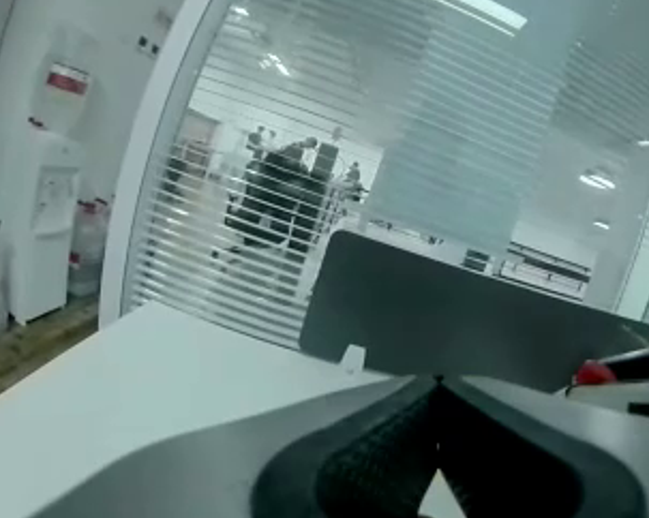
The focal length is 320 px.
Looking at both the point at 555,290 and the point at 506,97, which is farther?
the point at 555,290

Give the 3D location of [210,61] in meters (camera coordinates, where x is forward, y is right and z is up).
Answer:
(0.575, -0.241, 0.368)

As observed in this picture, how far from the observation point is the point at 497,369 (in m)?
0.582

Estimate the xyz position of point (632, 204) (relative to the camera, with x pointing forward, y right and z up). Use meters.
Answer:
(0.519, 0.710, 0.111)

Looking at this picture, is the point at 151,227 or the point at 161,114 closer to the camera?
the point at 161,114

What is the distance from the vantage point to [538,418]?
6.6 centimetres

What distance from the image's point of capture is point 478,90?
527mm

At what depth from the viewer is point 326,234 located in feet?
2.031

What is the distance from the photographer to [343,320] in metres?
0.587

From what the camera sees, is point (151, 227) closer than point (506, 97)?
No

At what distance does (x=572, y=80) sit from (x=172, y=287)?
3.091 feet

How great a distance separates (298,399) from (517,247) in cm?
50.6

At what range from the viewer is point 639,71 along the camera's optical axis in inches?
17.07

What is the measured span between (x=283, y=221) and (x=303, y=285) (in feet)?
0.407

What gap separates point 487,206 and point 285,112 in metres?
0.438

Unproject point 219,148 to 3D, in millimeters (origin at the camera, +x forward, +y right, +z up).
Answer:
(613, -207, 202)

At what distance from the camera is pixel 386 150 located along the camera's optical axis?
0.581 m

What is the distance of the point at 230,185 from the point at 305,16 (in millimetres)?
354

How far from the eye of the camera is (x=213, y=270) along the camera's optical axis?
650 millimetres

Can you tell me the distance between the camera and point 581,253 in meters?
0.571

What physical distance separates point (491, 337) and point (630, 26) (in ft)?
2.711
